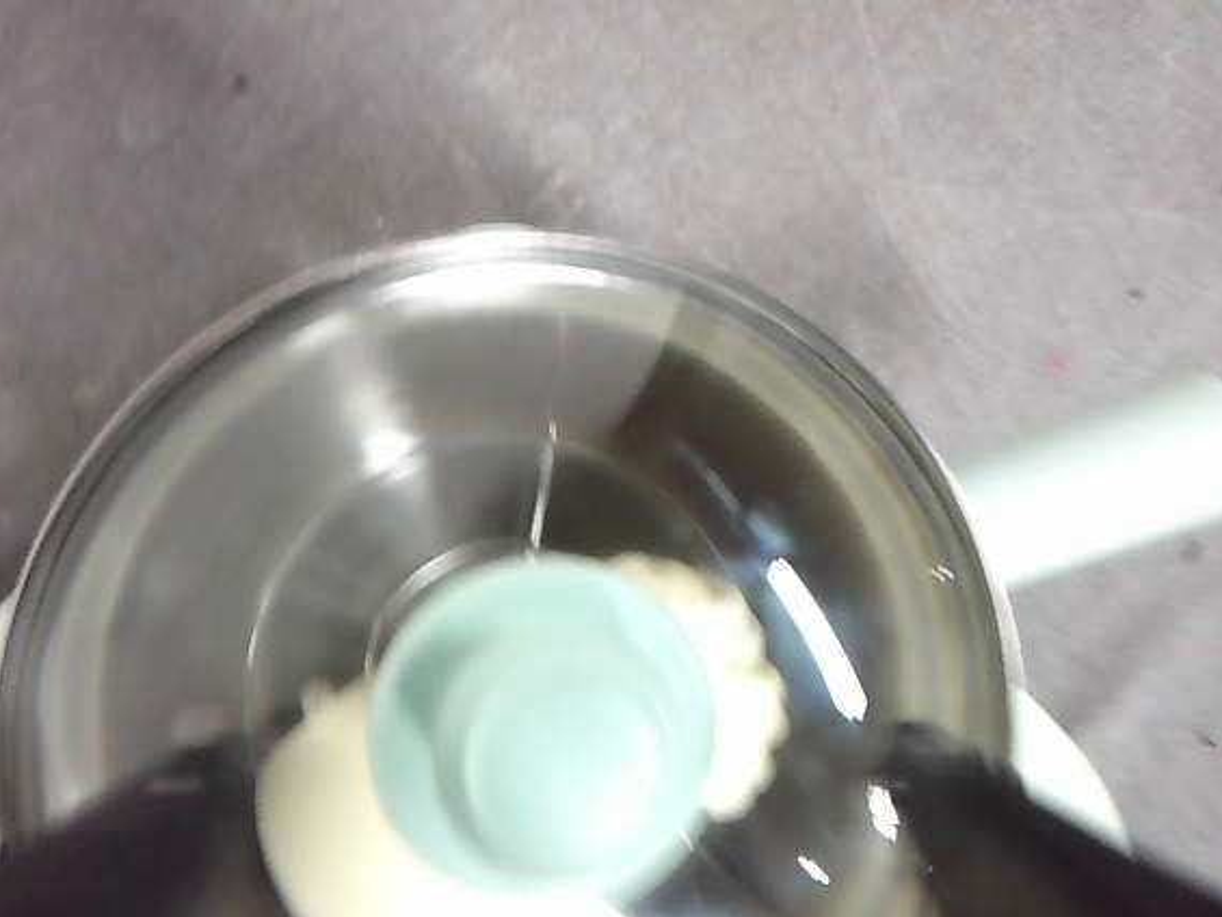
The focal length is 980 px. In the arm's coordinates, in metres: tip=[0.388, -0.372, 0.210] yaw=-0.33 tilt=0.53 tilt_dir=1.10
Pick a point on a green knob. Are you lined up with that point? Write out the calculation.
Green knob: pixel (541, 747)
Where the gripper would land: (575, 756)
Offset right in the picture ≈ -0.005 m
Offset up in the picture ≈ 0.002 m
Picture right, in the arm's axes = (cos(yaw), sin(yaw)) = (cos(-0.33), sin(-0.33)) = (0.946, -0.324)
Picture up, in the arm's axes = (-sin(yaw), cos(yaw)) = (0.324, 0.946)
Move = offset right * picture right + offset up * picture up = -0.005 * (0.946, -0.324) + 0.002 * (0.324, 0.946) = (-0.004, 0.004) m
New position = tip + move = (0.388, -0.372) + (-0.004, 0.004) = (0.384, -0.368) m
Length of the move = sqrt((-0.004)^2 + 0.004^2) = 0.006 m
Lined up (within 0.02 m)? 0.006 < 0.02, so yes
